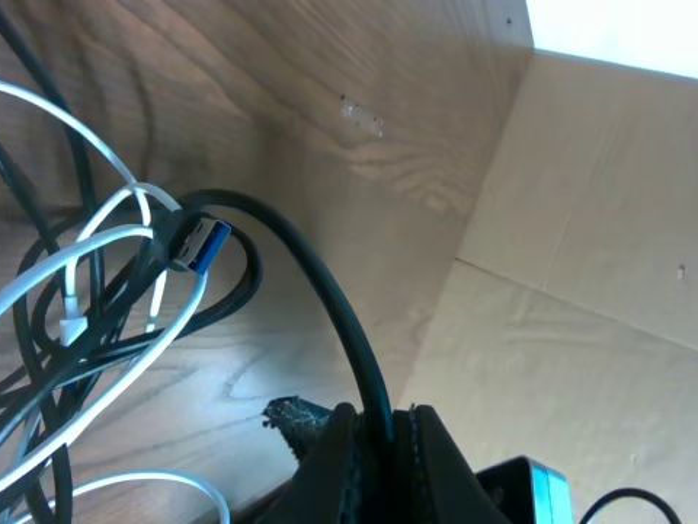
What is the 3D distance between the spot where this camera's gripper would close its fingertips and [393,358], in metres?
0.711

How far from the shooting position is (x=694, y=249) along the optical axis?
2.387ft

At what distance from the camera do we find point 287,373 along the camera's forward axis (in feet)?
1.587

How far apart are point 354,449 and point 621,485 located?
906 mm

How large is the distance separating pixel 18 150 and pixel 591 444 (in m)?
0.889

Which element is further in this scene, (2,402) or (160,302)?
(160,302)

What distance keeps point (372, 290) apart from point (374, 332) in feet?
0.293

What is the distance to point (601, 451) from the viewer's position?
78.3 cm

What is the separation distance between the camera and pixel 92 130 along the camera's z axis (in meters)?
0.229

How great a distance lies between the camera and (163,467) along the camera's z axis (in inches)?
14.44

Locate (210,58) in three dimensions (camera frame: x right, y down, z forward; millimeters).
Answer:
(-77, -113, 269)

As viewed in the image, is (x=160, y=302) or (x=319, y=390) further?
(x=319, y=390)

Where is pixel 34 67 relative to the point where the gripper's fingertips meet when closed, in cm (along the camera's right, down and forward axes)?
(-13.3, -11.2, 10.5)

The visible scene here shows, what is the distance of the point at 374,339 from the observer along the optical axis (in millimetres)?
675

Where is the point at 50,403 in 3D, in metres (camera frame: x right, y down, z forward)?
(-0.114, 0.054, 0.189)

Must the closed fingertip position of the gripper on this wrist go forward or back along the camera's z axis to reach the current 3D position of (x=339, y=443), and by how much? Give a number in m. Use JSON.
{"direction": "back", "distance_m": 0.021}

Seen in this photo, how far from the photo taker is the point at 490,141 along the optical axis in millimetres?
827

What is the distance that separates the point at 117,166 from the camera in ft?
0.748

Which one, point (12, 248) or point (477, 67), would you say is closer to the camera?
point (12, 248)

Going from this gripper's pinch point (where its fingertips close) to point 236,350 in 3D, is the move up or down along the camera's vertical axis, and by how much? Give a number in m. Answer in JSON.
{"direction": "down", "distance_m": 0.038}

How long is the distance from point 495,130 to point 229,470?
26.95 inches

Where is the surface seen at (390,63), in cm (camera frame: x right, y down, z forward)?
(3.9, -18.4, 43.4)

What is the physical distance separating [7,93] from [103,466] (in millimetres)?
231

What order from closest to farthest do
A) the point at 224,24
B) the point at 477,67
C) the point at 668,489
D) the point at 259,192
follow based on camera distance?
the point at 224,24 → the point at 259,192 → the point at 477,67 → the point at 668,489

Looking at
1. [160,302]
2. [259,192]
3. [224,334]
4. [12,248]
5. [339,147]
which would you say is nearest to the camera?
[12,248]

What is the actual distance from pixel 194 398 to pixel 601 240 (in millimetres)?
714

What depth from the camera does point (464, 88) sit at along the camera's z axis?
61.8 centimetres
